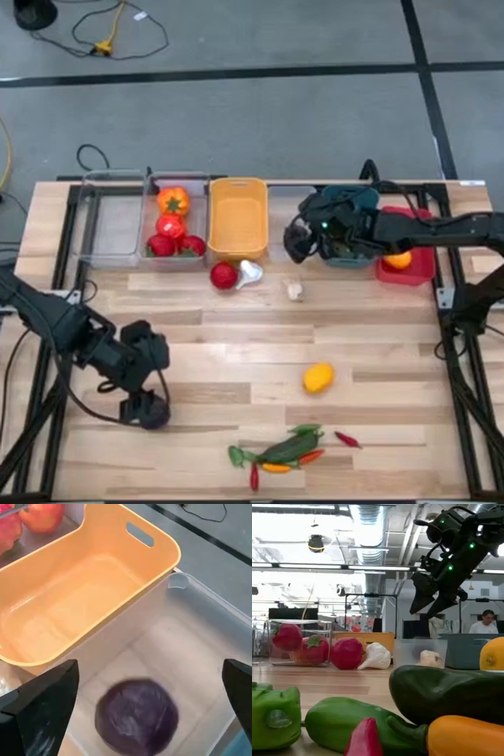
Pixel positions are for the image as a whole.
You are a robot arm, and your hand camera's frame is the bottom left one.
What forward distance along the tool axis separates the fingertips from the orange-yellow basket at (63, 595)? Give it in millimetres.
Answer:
Something like 196 millimetres.
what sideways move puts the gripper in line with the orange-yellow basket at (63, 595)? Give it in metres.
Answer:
0.098 metres left, more or less.
